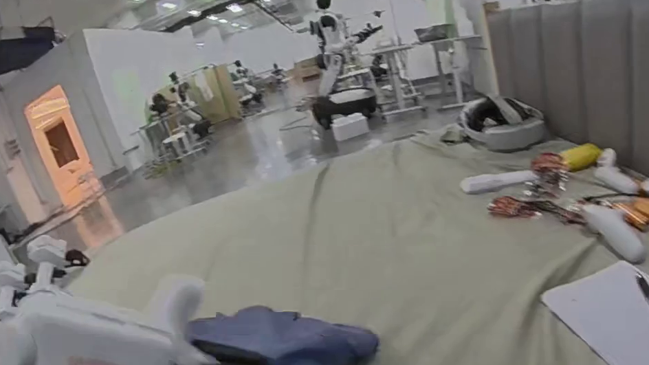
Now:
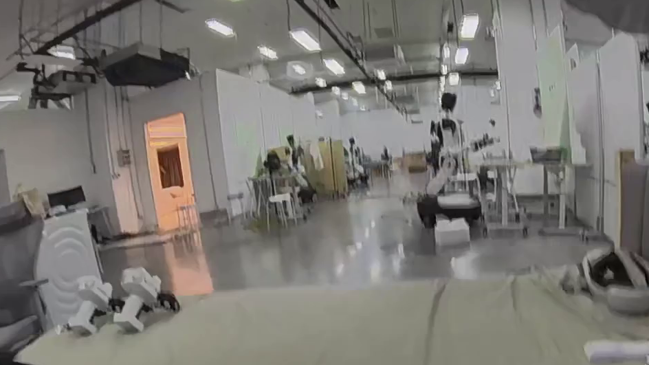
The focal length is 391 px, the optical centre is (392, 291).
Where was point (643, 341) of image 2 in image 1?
[523, 170]
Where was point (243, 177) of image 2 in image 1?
[134, 128]
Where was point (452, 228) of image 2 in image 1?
[348, 122]
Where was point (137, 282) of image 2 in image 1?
[43, 249]
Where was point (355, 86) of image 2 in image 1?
[231, 8]
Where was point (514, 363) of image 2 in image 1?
[393, 211]
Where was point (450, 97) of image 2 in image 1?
out of view
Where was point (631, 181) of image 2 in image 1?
[497, 29]
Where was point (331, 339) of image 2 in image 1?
[223, 237]
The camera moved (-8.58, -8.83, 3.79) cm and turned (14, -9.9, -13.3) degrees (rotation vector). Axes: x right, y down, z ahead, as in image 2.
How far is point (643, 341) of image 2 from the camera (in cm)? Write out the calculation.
In image 1: (523, 170)
Lens distortion: too large to triangulate
Depth by eye ~ 70.2 cm
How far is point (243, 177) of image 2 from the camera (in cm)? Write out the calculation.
In image 1: (134, 128)
Lens distortion: too large to triangulate
Depth by eye ~ 708.0 cm
